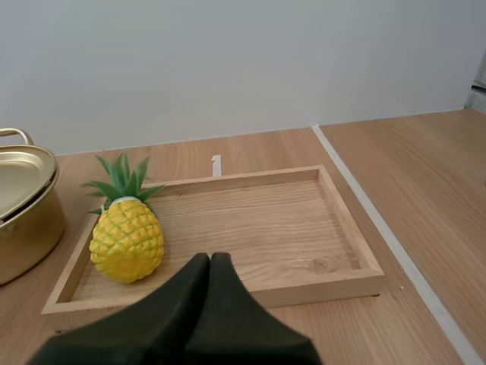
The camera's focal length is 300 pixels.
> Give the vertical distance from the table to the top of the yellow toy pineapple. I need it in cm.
About 7.1 centimetres.
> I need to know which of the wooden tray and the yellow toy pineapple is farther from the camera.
The wooden tray.
